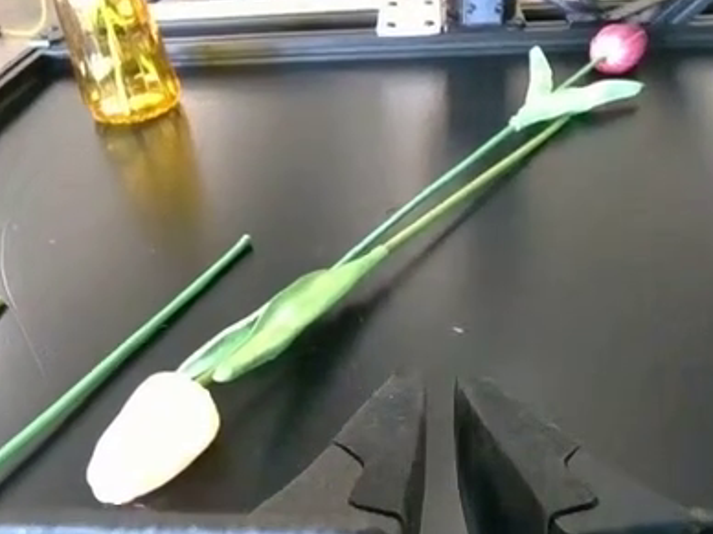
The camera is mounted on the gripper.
By my estimate, the cream tulip near (153, 433) is 19.6 centimeters from the camera.
The point at (221, 367) is at a depth of 20.7 centimeters.
The depth of the point at (691, 252) is 27.1 centimeters.
The point at (397, 224) appears at a camera distance of 31.0 centimeters.
From where the picture was taken, the point at (647, 498) is about 6.0 centimeters away.
Of the point at (46, 155) and the point at (296, 380), the one sitting further away is the point at (46, 155).
The point at (592, 164) lies at roughly 33.8 centimeters from the camera.
